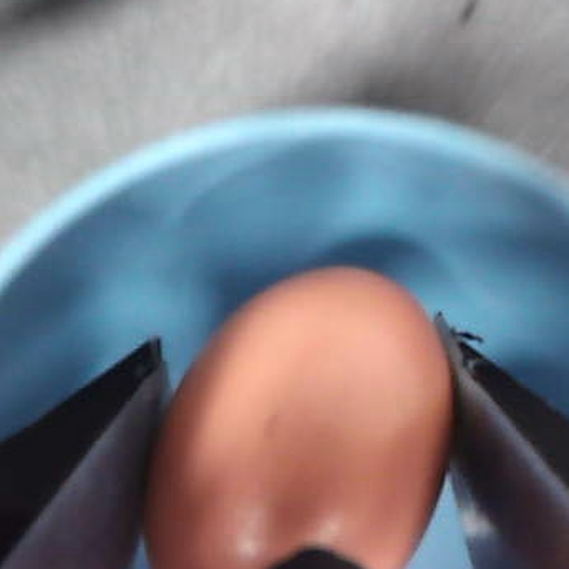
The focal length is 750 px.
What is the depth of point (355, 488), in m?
0.09
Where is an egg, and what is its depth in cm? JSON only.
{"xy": [307, 430], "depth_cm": 9.7}
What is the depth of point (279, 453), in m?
0.10
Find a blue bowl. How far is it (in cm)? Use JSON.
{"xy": [233, 206], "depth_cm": 12.3}
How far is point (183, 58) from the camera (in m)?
0.16
